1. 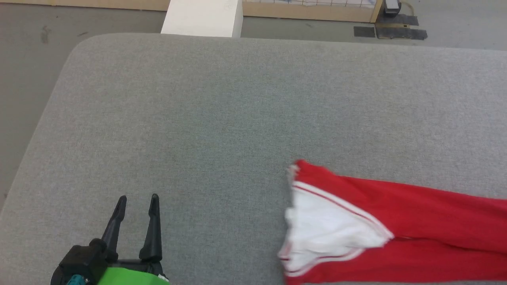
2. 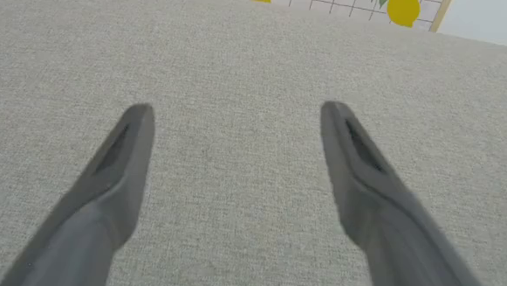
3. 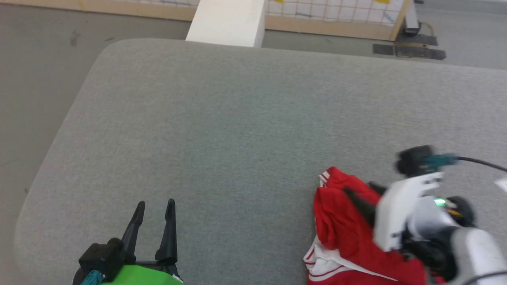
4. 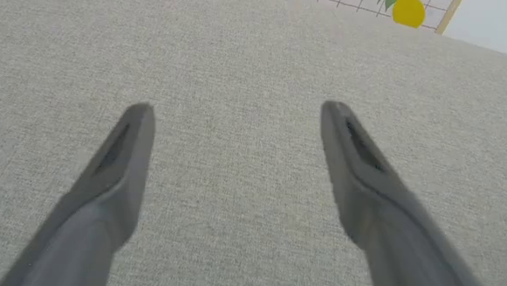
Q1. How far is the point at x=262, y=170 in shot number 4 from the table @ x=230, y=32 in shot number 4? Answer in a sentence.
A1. They're about 155 millimetres apart.

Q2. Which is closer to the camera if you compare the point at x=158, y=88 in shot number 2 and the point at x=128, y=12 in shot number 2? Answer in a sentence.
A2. It looks like the point at x=158, y=88 in shot number 2 is nearer.

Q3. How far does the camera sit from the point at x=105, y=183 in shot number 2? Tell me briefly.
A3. About 82 millimetres.

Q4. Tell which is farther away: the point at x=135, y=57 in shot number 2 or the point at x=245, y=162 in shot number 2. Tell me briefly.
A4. The point at x=135, y=57 in shot number 2, I'd say.

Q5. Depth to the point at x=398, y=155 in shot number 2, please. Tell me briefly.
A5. 299 millimetres or so.

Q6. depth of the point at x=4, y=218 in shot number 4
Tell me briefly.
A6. Somewhere near 201 millimetres.

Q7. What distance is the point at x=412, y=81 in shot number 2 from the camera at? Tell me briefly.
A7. Roughly 379 millimetres from the viewpoint.

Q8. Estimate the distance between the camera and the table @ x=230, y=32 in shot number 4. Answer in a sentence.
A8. It's roughly 362 millimetres from the lens.

